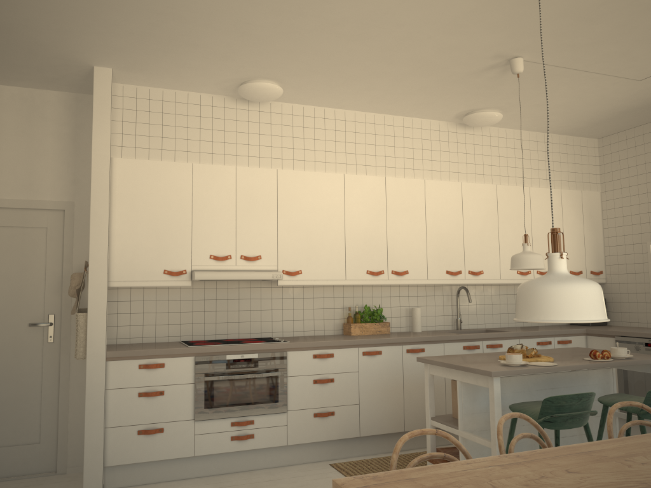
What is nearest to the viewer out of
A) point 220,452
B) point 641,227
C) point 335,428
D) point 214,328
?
point 220,452

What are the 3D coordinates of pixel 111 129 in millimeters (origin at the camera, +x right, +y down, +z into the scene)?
(-1594, -819, 4200)

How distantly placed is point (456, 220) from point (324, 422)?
2.19 meters

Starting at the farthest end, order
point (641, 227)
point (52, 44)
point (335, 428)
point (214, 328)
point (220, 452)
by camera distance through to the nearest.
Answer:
point (641, 227) → point (214, 328) → point (335, 428) → point (220, 452) → point (52, 44)

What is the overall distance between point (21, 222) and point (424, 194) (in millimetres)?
3325

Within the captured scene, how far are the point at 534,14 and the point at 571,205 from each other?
2981 mm

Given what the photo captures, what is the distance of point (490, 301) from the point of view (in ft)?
18.7

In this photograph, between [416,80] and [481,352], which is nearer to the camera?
[416,80]

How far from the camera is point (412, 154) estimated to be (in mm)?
5143

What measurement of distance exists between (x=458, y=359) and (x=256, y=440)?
5.32ft

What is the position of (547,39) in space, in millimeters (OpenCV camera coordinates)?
(1419, -1283, 3611)

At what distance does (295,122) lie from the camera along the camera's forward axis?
15.6 ft

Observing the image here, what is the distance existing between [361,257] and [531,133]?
2.31 meters

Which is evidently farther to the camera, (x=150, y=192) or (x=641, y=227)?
(x=641, y=227)

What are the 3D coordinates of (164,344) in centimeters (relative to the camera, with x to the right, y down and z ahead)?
(-123, 80, 432)

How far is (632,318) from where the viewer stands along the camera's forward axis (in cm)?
557

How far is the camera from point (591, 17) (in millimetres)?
3322

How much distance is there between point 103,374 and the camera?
3766 mm

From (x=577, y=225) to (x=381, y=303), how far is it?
2.25 metres

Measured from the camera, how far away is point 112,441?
149 inches

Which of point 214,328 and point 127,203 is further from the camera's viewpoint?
point 214,328

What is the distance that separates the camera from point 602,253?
587 centimetres

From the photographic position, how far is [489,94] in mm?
4613
